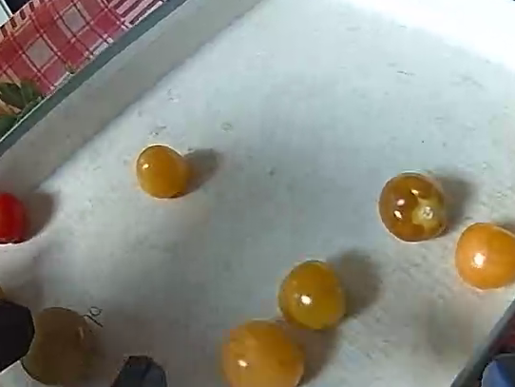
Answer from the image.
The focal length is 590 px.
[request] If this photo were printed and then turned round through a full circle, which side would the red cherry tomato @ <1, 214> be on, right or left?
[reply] left
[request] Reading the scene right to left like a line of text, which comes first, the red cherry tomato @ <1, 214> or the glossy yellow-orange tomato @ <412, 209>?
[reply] the glossy yellow-orange tomato
